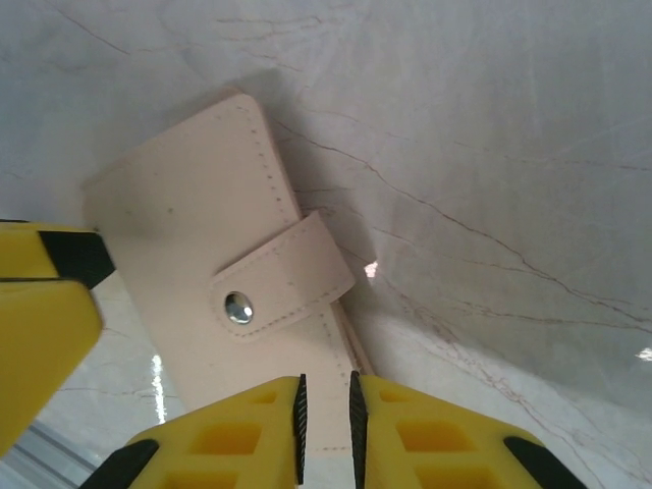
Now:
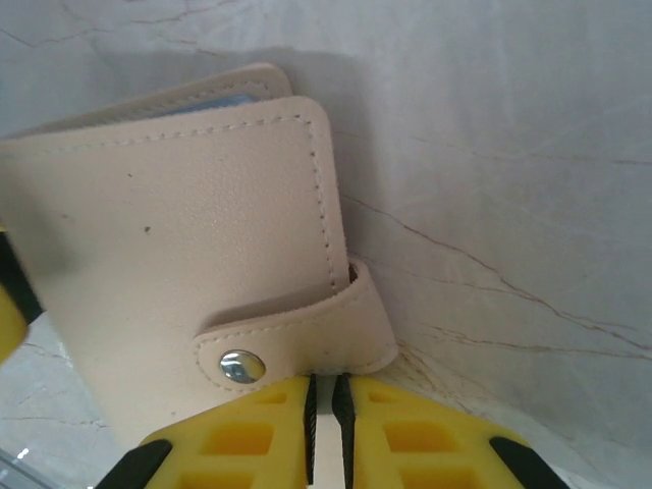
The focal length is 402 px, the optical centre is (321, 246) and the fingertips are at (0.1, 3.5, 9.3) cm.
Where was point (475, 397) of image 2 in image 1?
[495, 364]
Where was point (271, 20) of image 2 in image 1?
[344, 44]
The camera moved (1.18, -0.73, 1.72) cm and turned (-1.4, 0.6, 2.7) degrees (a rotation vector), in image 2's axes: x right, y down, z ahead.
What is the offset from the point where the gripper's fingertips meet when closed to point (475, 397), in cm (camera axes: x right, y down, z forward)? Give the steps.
Same point in image 1: (495, 364)
Lens distortion: small
With the camera's turn undone = (495, 364) rotated by (1.4, -0.6, -2.7) degrees = (494, 345)
Parallax in y = 345 - 397 = -52 px
Pixels from centre = 345 - 246 = 99 px
Depth = (focal length · move down - pixels from centre · move ahead) / parallax = (402 · (-0.73) - 99 · 1.72) / (-52) = (-293.46 - 170.28) / (-52) = -463.74 / (-52) = 8.9 cm
Right of the camera = (x - centre x) · depth / focal length = (475 - 321) · 8.9 / 402 = 3.4 cm
Down from the camera = (y - centre y) · depth / focal length = (397 - 246) · 8.9 / 402 = 3.3 cm
Offset = (right, down, depth) - fingertips = (3.4, 3.3, 8.9) - (0.1, 3.5, 9.3) = (3.3, -0.2, -0.4) cm
Would closing now pinch that exact spot? maybe
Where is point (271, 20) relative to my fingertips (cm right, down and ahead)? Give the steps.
Same point in image 1: (344, 44)
Lens distortion: small
With the camera's turn undone = (344, 44) rotated by (1.4, -0.6, -2.7) degrees = (330, 31)
Parallax in x = 330 - 271 = 59 px
Pixels from centre = 330 - 321 = 9 px
Depth = (focal length · move right - pixels from centre · move ahead) / parallax = (402 · 1.18 - 9 · 1.72) / 59 = (474.36 - 15.48) / 59 = 458.88 / 59 = 7.8 cm
Right of the camera = (x - centre x) · depth / focal length = (271 - 321) · 7.8 / 402 = -1.0 cm
Down from the camera = (y - centre y) · depth / focal length = (20 - 246) · 7.8 / 402 = -4.4 cm
Offset = (right, down, depth) - fingertips = (-1.0, -4.4, 7.8) - (0.1, 3.5, 9.3) = (-1.1, -7.9, -1.5) cm
Would closing now pinch that exact spot? no
